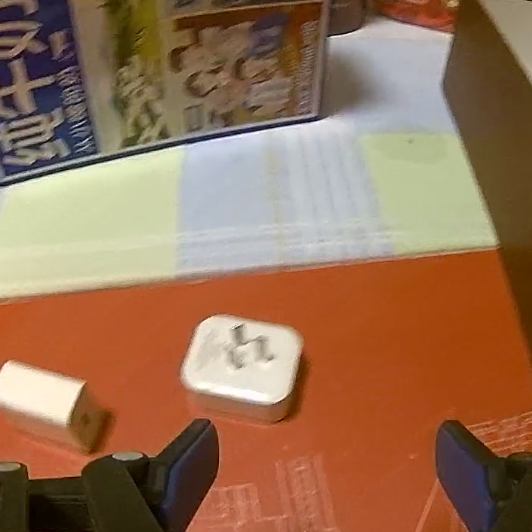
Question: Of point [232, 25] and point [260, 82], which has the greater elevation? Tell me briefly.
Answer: It's point [232, 25].

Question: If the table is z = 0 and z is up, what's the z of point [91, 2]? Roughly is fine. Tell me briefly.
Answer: It's 6 inches up.

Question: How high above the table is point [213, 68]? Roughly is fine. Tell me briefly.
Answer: It's 3 inches up.

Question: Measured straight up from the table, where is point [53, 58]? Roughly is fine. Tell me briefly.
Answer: Its height is 4 inches.

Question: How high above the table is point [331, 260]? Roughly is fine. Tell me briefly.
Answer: It's 0 inches up.

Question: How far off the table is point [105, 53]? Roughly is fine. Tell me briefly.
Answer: It's 4 inches up.

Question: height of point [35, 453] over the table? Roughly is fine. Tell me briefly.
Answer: It's 0 inches up.

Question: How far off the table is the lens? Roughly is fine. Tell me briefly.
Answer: It's 11 inches up.

